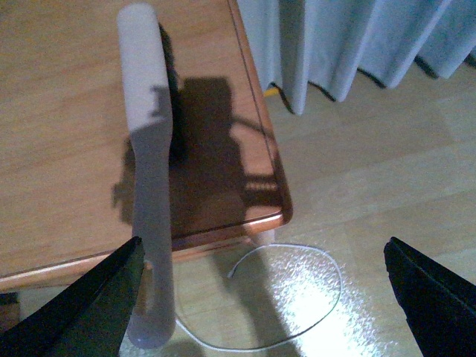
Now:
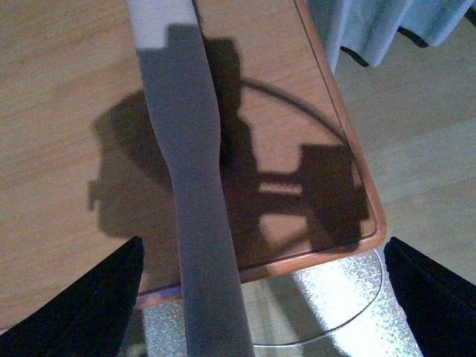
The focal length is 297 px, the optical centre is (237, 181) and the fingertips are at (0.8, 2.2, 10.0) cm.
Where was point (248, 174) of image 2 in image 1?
[195, 168]
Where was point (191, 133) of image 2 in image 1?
[151, 134]
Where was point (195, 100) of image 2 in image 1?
[157, 114]
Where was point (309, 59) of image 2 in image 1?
[248, 89]
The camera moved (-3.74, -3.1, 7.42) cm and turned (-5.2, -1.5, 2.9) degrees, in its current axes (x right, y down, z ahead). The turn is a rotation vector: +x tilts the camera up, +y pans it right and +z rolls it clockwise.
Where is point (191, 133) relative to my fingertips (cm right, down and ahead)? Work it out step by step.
In image 1: (151, 134)
Lens distortion: small
With the camera's turn undone = (151, 134) rotated by (5.2, 1.5, -2.9) degrees = (155, 111)
Parallax in x = 155 - 191 = -36 px
Pixels from centre = 155 - 237 = -82 px
Depth = (focal length * move right - pixels from centre * move ahead) / parallax = (297 * (-3.74) - (-82) * 7.42) / (-36) = (-1110.78 - (-608.44)) / (-36) = -502.34 / (-36) = 14.0 cm
Right of the camera = (x - centre x) * depth / focal length = (191 - 237) * 14.0 / 297 = -2.2 cm
Down from the camera = (y - centre y) * depth / focal length = (133 - 181) * 14.0 / 297 = -2.3 cm
Offset = (right, down, depth) - fingertips = (-2.2, -2.3, 14.0) - (0.8, 2.2, 10.0) = (-3.0, -4.5, 4.0) cm
If I closed now, would that point be between the fingertips? no
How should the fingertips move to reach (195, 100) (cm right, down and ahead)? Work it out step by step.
In image 1: (157, 114)
Lens distortion: small
With the camera's turn undone = (157, 114) rotated by (5.2, 1.5, -2.9) degrees = (159, 90)
Parallax in x = 159 - 195 = -36 px
Pixels from centre = 159 - 237 = -78 px
Depth = (focal length * move right - pixels from centre * move ahead) / parallax = (297 * (-3.74) - (-78) * 7.42) / (-36) = (-1110.78 - (-578.76)) / (-36) = -532.02 / (-36) = 14.8 cm
Right of the camera = (x - centre x) * depth / focal length = (195 - 237) * 14.8 / 297 = -2.1 cm
Down from the camera = (y - centre y) * depth / focal length = (100 - 181) * 14.8 / 297 = -4.0 cm
Offset = (right, down, depth) - fingertips = (-2.1, -4.0, 14.8) - (0.8, 2.2, 10.0) = (-2.9, -6.2, 4.8) cm
If I closed now, would that point be between the fingertips? no
